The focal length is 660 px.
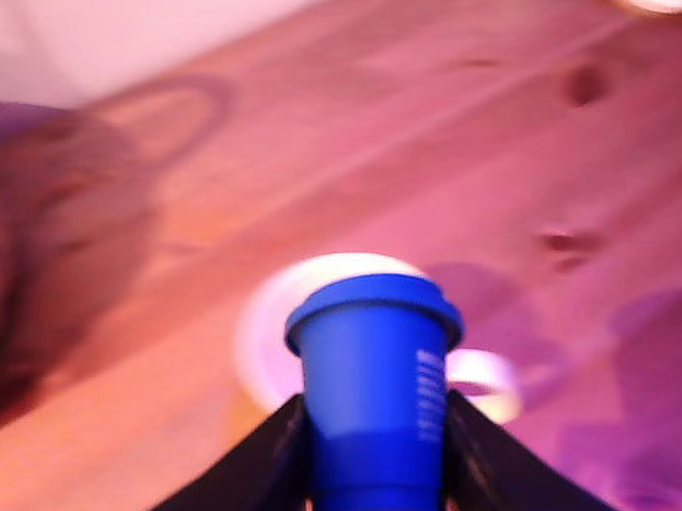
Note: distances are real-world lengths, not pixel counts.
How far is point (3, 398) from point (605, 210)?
35.5cm

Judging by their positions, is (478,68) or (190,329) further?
(478,68)

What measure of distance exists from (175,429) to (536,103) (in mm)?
317

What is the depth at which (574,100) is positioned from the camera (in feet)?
1.49

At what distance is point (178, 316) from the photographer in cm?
37.5

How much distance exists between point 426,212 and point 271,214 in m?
0.10

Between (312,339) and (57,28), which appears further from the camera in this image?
(57,28)

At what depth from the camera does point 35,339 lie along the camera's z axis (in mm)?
375

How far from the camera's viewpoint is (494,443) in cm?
10.4

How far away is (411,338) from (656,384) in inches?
10.07

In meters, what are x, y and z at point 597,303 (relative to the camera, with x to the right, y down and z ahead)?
(0.137, 0.026, 0.353)

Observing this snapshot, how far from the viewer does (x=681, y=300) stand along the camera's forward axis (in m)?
0.35

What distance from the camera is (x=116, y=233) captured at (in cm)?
41.9

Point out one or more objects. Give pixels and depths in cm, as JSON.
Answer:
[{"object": "blue capsule", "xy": [374, 400], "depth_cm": 10.8}]

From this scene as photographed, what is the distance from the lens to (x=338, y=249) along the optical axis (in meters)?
0.39

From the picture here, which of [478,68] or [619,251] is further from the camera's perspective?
[478,68]

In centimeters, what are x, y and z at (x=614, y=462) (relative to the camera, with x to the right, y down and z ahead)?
(12.4, 9.4, 30.0)

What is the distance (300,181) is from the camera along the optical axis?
43.2cm
